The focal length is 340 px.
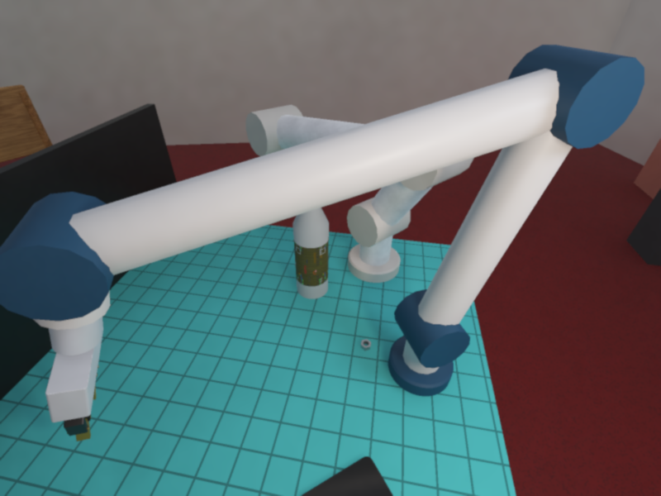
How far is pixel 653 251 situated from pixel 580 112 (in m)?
2.206

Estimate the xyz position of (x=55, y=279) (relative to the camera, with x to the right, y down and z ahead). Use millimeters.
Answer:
(-245, 28, 306)

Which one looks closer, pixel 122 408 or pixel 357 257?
pixel 122 408

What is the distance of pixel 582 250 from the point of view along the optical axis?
2.046 meters

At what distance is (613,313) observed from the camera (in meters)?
1.647

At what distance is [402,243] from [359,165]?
2.231 feet

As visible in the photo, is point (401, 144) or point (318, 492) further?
point (318, 492)

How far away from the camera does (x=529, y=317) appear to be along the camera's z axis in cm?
162.3

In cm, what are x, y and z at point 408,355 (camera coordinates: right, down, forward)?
(14.0, 19.3, 61.4)

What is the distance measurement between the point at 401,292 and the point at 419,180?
31.8cm

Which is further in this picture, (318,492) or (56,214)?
(318,492)

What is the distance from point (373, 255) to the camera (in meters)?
0.835

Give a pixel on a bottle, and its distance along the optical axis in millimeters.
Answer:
(311, 253), 726 millimeters

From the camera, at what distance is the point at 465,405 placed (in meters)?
0.605

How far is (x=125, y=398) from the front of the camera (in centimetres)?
60.6

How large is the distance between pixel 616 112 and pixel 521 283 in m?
1.641

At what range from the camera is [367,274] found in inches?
32.97

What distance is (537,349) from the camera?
1477mm
